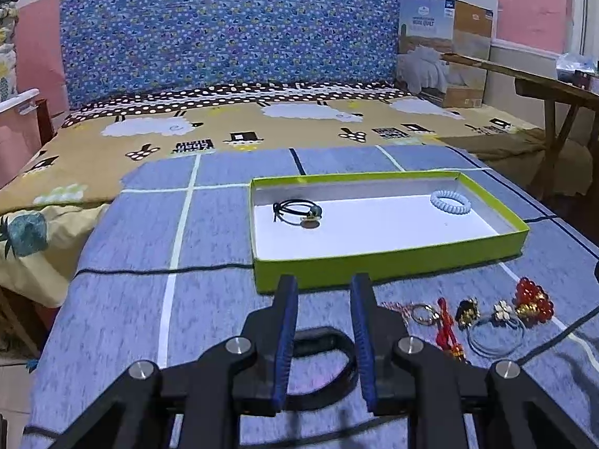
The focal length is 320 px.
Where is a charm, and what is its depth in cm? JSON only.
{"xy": [298, 212], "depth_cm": 33.5}
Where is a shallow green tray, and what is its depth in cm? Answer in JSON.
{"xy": [380, 261], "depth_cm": 25.5}
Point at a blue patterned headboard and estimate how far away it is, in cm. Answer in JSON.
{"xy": [249, 8], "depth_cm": 124.9}
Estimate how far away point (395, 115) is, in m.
1.136
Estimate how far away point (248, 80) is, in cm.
141.7
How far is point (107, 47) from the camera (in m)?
1.086
